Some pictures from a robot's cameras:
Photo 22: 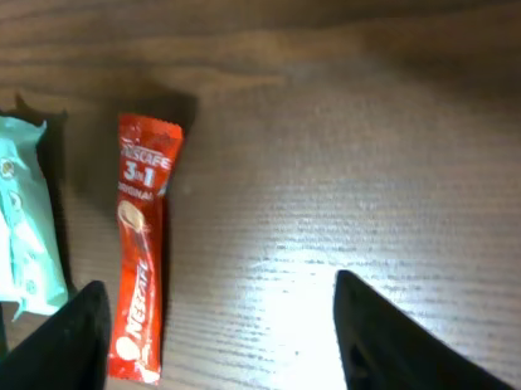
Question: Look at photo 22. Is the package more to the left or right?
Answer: left

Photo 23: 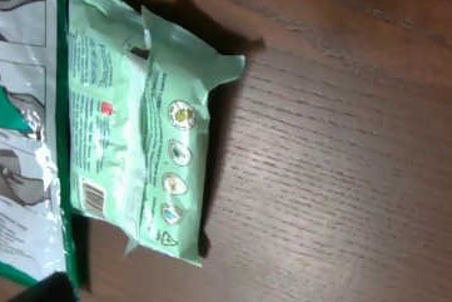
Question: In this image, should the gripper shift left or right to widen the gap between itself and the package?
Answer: right

